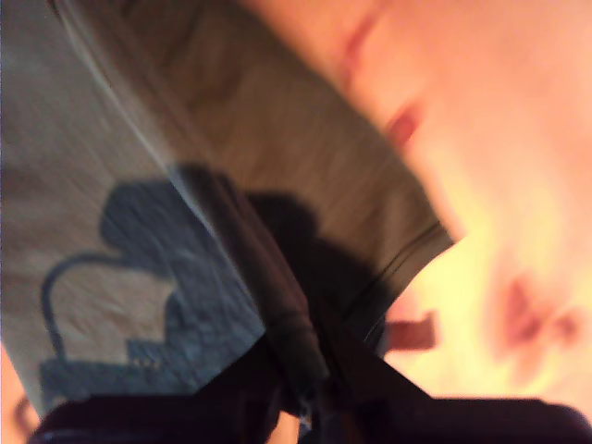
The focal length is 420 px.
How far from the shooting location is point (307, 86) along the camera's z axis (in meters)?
0.273

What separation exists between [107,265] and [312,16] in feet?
0.679

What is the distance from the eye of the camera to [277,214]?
250 millimetres

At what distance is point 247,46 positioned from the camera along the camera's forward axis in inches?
10.78

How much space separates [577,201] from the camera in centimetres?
27.3

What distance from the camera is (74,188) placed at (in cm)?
19.3

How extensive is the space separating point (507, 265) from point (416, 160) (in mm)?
85

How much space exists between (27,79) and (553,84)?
317mm

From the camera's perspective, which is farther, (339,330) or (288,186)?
(288,186)

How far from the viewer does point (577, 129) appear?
28.4 centimetres

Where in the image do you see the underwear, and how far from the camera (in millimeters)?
(305,149), 263 millimeters

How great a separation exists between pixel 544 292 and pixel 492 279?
1.30 inches

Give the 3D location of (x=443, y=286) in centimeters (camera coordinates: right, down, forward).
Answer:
(8.5, 3.9, 25.3)

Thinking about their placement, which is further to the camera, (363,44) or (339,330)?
(363,44)

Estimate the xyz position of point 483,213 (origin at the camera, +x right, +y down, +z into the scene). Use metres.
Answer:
(0.114, -0.005, 0.266)

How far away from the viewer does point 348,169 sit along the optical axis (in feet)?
0.865

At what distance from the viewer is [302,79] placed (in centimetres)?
27.4
